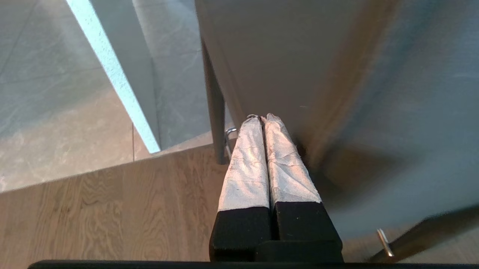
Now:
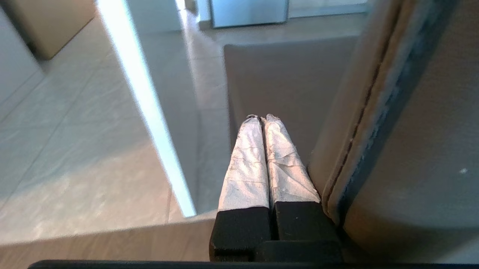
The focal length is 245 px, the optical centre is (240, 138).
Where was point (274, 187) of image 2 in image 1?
on the gripper
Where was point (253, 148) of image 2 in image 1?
on the gripper
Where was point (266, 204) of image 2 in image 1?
on the gripper
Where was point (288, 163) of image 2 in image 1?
on the gripper
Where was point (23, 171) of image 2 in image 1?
out of view
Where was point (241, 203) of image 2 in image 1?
on the gripper
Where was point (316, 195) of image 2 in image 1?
on the gripper
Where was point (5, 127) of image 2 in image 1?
out of view
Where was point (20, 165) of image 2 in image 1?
out of view
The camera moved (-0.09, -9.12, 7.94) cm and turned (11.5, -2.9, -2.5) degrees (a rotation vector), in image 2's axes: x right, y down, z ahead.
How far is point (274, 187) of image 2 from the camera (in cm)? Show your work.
Same point in image 1: it moves with the camera, so can't triangulate
Estimated depth ≈ 8.6 cm
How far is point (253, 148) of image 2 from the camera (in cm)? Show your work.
Same point in image 1: it moves with the camera, so can't triangulate
Estimated depth ≈ 10.4 cm
